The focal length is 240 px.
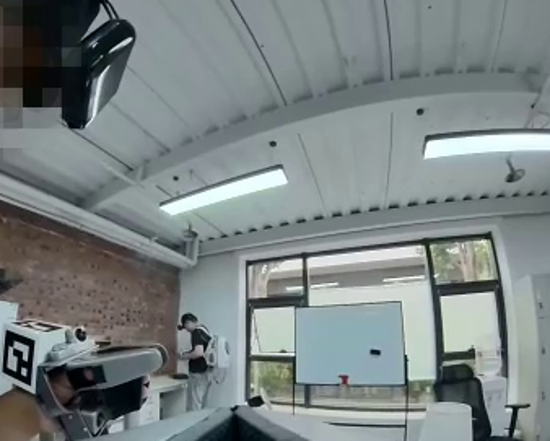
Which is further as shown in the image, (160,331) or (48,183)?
(160,331)

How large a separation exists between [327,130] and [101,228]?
8.133ft

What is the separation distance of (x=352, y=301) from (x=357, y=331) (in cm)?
76.7

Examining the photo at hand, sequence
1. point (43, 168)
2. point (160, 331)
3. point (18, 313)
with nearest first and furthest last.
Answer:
point (18, 313) < point (43, 168) < point (160, 331)

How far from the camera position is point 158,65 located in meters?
1.384

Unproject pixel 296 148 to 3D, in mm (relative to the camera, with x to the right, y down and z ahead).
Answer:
(194, -622, 2199)

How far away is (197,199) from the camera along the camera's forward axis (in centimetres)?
210.2

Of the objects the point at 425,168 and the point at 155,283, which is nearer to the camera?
the point at 425,168

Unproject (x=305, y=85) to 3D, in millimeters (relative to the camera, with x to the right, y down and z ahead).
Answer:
(215, -913, 1656)

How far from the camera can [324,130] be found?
2022 mm

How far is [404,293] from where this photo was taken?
118.62 inches

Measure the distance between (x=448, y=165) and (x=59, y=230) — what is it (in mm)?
4109

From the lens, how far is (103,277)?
2491 mm

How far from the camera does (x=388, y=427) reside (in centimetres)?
199.6

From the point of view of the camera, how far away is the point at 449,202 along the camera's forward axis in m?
2.938

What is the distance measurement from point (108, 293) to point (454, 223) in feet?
14.732

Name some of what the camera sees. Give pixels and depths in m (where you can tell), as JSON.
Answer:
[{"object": "whiteboard", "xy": [349, 345], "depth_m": 2.413}, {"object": "office chair", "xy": [488, 435]}]

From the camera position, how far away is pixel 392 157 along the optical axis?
229.5 cm
